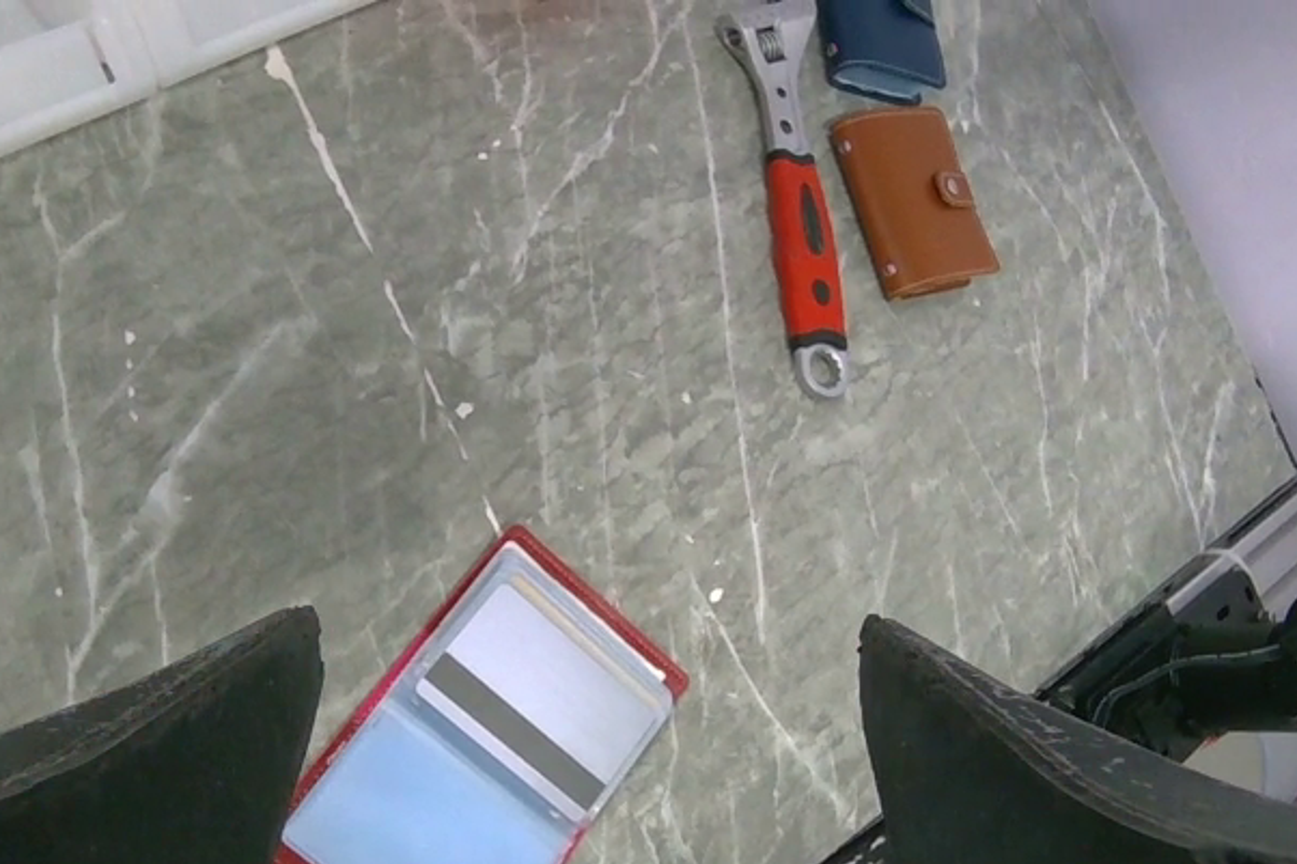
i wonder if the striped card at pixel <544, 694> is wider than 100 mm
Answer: No
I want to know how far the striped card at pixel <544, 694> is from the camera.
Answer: The striped card at pixel <544, 694> sits about 36.7 cm away.
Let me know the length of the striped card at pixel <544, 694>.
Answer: That's around 8.7 cm.
